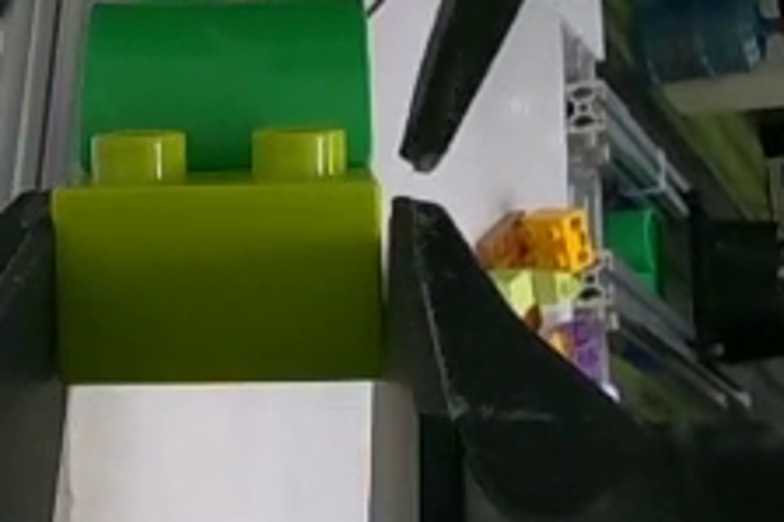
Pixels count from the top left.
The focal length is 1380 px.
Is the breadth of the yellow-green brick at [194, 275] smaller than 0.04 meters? yep
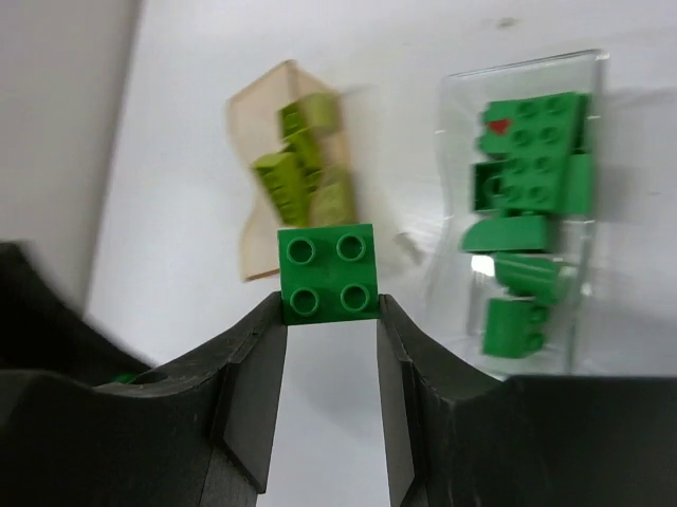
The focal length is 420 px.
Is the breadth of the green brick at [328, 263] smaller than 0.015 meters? nope
